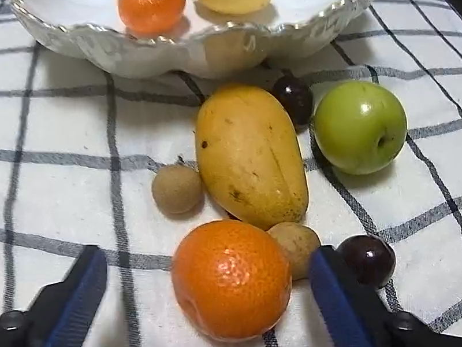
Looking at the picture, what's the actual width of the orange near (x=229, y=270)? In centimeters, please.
4.0 centimetres.
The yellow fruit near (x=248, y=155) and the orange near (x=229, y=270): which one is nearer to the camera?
The orange.
